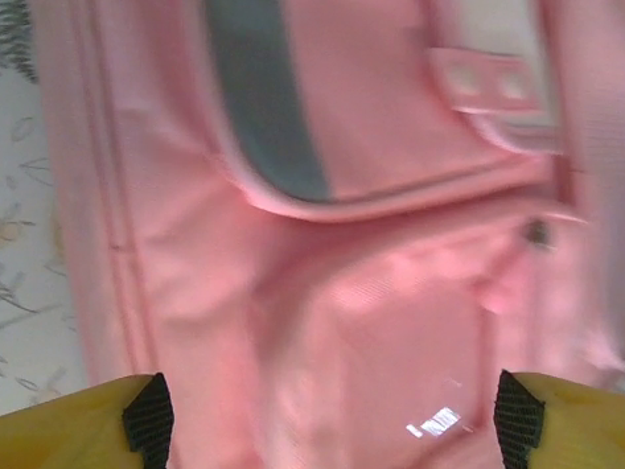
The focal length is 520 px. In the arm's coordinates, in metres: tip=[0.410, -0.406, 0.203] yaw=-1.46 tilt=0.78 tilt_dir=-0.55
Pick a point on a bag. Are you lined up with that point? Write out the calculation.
Bag: at (399, 156)
Spot straight below the gripper: (229, 361)
Gap right in the picture ≈ 0.055 m
Gap up in the picture ≈ 0.061 m
Picture right, in the arm's axes = (cos(yaw), sin(yaw)) = (cos(-1.46), sin(-1.46)) = (0.111, -0.994)
Picture up, in the arm's axes = (-sin(yaw), cos(yaw)) = (0.994, 0.111)
Move = gap right · picture right + gap up · picture up = 0.055 · (0.111, -0.994) + 0.061 · (0.994, 0.111) = (0.067, -0.048) m
Target = tip + move = (0.410, -0.406) + (0.067, -0.048) = (0.477, -0.454) m
Length of the move = √(0.067² + (-0.048)²) = 0.082 m
Lined up (within 0.02 m)? 0.082 ≥ 0.02, so no
